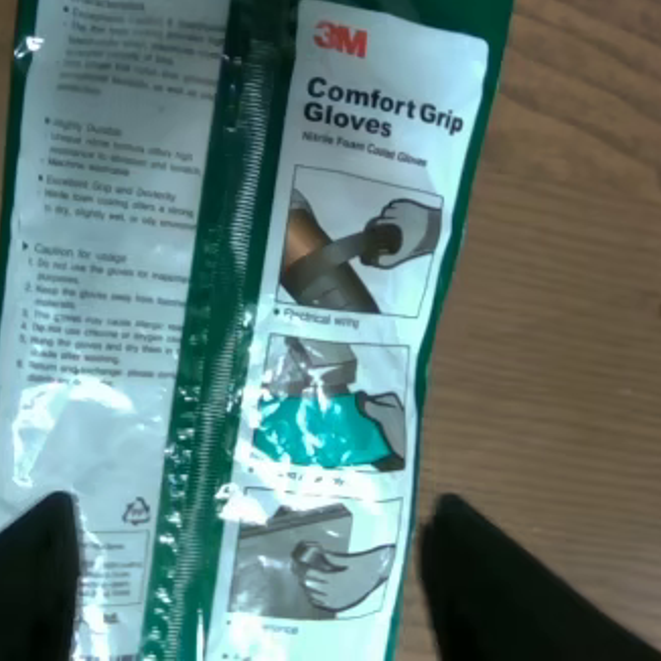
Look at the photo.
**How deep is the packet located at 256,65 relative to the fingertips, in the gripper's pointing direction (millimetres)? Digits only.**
120

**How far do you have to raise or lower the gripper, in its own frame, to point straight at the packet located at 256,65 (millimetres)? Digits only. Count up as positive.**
50

